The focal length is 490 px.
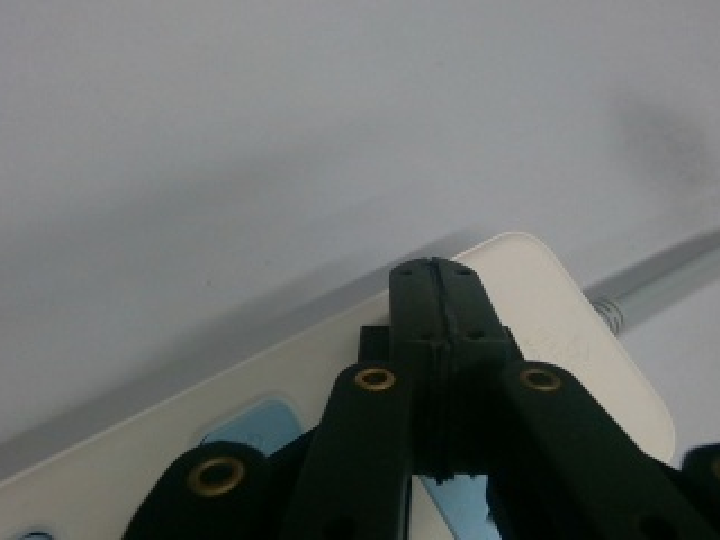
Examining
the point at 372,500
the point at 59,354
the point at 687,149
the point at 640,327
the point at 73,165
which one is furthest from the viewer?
the point at 687,149

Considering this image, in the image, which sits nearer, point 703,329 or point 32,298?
point 32,298

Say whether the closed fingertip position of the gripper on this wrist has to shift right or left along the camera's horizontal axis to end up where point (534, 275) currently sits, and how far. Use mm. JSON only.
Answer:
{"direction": "right", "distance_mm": 30}

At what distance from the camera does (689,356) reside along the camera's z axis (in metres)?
0.168

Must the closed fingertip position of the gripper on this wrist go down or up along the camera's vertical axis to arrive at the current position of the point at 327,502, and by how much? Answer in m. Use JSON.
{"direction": "down", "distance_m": 0.016}

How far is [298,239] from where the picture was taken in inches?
5.86

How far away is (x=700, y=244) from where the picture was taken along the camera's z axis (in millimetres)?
194

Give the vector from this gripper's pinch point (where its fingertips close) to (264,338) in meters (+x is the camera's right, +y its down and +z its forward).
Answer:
(-0.041, 0.011, 0.021)

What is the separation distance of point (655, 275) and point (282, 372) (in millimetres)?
153

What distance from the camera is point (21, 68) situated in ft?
0.492

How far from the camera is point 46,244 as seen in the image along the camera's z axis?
130 millimetres

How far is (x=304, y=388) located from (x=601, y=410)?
56mm

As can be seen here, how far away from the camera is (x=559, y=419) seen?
0.061 m

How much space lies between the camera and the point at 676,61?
246mm

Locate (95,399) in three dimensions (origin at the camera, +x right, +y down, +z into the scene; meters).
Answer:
(-0.062, 0.031, 0.118)

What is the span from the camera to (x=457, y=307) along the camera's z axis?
86 millimetres

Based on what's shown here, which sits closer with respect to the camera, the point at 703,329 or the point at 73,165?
the point at 73,165

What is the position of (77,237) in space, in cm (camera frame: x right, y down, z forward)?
(-7.5, -0.9, 13.3)

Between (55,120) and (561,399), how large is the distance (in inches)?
6.04

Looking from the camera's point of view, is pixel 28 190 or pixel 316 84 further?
pixel 316 84

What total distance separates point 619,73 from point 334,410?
0.780 ft

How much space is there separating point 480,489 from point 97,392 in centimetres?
9.1

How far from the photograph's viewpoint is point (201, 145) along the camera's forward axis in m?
0.154

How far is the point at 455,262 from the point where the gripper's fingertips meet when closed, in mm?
12

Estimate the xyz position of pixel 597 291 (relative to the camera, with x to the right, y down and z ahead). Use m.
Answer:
(0.085, 0.008, 0.169)

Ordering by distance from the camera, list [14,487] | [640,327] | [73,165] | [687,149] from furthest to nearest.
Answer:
[687,149]
[640,327]
[73,165]
[14,487]
